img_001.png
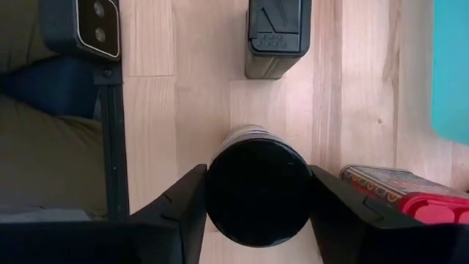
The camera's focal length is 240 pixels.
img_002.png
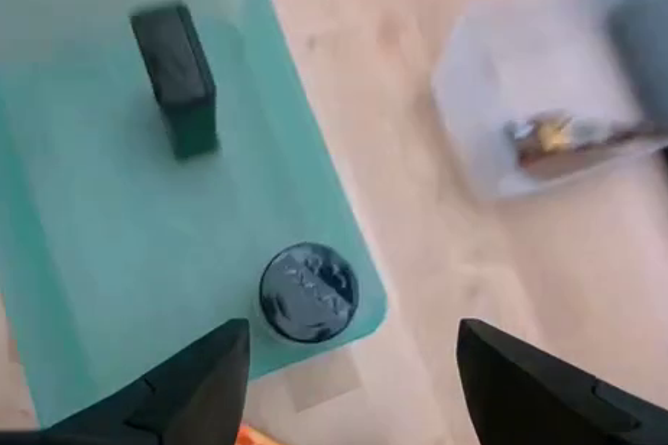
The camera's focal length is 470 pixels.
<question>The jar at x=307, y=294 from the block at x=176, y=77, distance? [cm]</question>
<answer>13.3</answer>
